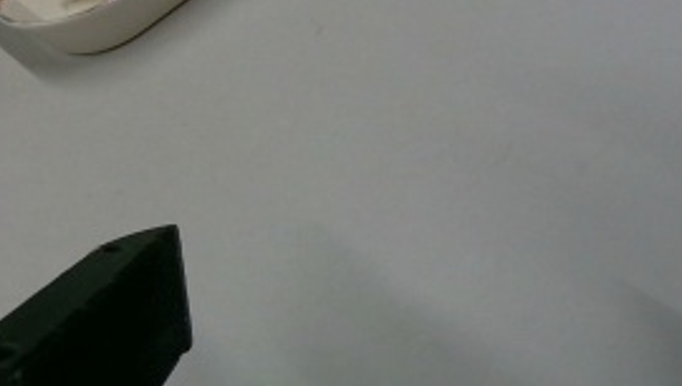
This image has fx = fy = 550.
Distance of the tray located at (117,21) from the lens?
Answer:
Approximately 18.6 centimeters.
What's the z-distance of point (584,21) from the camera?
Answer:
Approximately 15.3 centimeters.
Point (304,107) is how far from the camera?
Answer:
Approximately 15.9 centimeters.
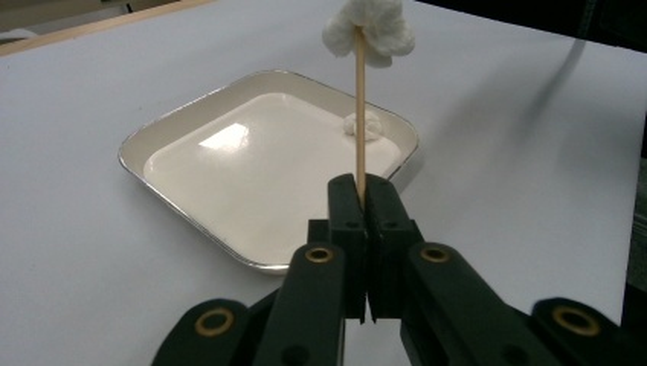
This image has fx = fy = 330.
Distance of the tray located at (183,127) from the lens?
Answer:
Approximately 23.3 centimeters.
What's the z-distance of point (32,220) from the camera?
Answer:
Approximately 18.1 centimeters.
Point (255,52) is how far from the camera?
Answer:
Approximately 34.5 centimeters.
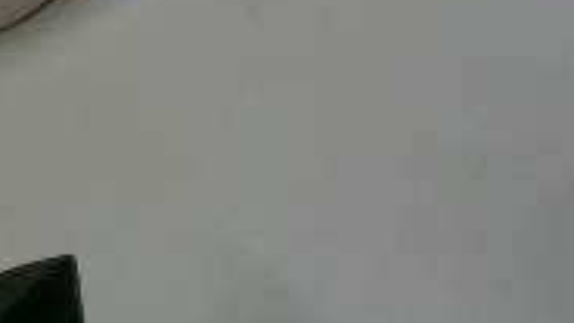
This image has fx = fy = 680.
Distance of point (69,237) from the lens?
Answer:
Approximately 14.4 centimeters.
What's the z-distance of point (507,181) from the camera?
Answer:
Approximately 12.8 centimeters.
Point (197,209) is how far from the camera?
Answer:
Approximately 14.1 centimeters.
